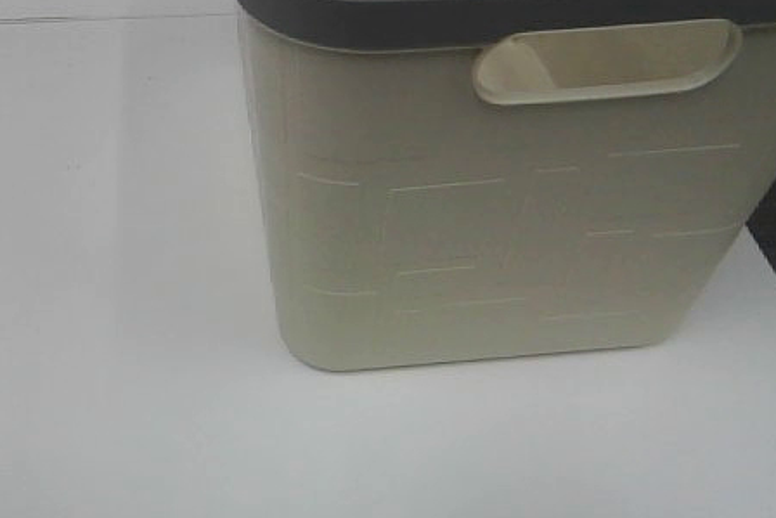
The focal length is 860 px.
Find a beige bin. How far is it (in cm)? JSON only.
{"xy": [485, 217], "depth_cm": 37.4}
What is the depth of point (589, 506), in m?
0.416
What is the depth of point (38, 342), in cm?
48.2
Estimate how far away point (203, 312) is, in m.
0.497
